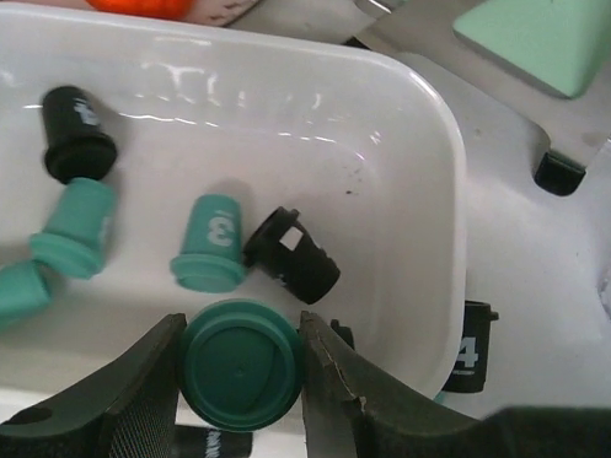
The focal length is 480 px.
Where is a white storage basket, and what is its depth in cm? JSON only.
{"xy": [435, 182], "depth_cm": 21.8}
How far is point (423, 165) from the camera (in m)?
0.228
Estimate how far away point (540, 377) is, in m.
0.258
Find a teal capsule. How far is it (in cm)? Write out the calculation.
Pixel: (241, 364)
Endpoints: (241, 300), (241, 431)
Apparent span = 431 - 300 = 131 px
Real span: about 3.5 cm
Distance from the camera = focal length * real span / apparent span = 480 * 3.5 / 131 = 12.8 cm
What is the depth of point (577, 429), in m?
0.033
